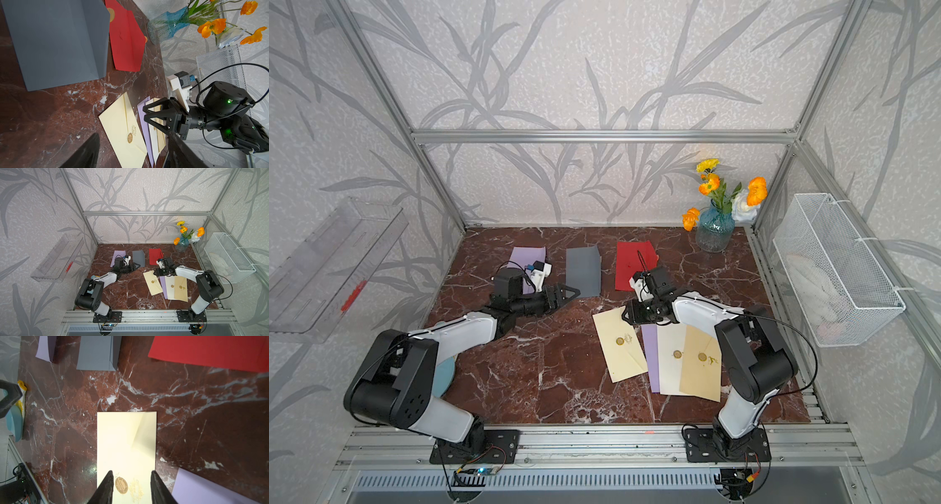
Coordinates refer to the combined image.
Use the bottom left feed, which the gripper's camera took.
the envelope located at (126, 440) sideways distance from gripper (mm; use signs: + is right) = -9
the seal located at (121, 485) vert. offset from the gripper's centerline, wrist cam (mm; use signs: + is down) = 70
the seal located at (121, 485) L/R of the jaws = left
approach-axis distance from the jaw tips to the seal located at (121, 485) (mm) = 31
